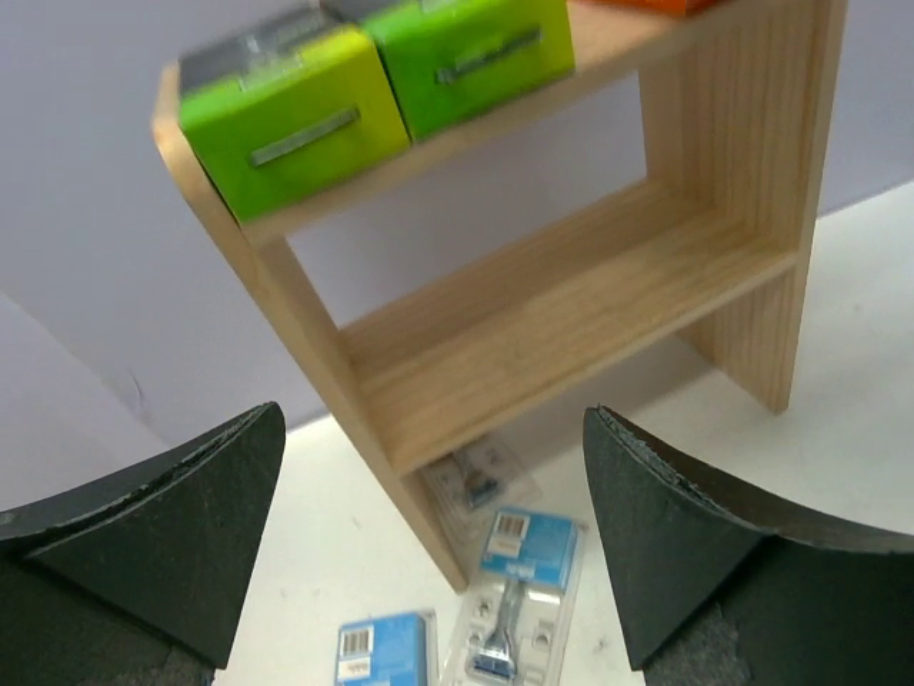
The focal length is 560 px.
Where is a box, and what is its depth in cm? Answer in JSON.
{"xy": [290, 110], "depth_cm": 26.0}
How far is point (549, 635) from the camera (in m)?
0.505
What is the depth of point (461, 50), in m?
0.271
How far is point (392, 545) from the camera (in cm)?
62.4
